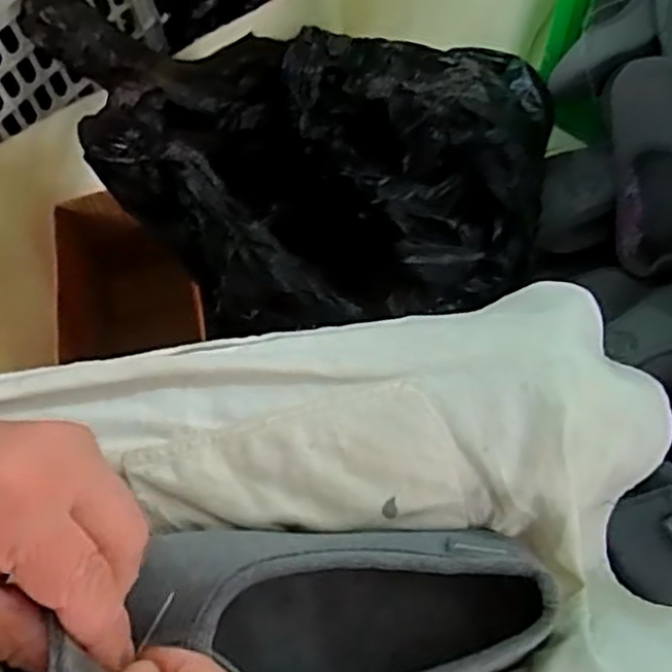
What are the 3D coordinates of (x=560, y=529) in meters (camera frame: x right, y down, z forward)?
(0.112, 0.096, 0.360)

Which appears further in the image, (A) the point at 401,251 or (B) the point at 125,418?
(A) the point at 401,251

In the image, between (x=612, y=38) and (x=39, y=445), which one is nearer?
(x=39, y=445)

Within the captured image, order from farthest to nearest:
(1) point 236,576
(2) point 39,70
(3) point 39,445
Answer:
(2) point 39,70, (1) point 236,576, (3) point 39,445

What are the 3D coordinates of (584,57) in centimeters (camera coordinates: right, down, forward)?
(25.2, -28.4, 73.1)

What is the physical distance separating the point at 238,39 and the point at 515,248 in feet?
1.34

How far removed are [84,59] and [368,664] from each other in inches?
26.91

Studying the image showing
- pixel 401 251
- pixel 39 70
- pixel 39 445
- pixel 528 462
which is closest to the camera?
pixel 39 445

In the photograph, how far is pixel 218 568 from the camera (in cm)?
30.4

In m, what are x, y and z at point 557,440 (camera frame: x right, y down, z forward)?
(0.103, 0.049, 0.335)

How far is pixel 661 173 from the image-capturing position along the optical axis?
70.1 cm

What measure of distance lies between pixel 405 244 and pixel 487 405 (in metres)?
0.29

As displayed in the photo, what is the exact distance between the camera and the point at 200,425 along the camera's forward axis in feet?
1.15

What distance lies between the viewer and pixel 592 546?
1.433 feet

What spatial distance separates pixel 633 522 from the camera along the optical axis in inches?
22.84

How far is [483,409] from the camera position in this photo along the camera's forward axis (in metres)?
0.34

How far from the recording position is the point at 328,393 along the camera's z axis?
1.156 ft

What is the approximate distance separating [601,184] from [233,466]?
579 mm

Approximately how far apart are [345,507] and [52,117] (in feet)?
2.32

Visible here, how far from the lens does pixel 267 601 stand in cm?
33.3

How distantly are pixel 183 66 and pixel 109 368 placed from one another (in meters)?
0.54

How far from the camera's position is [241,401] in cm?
35.8

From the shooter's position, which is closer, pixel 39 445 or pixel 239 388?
pixel 39 445
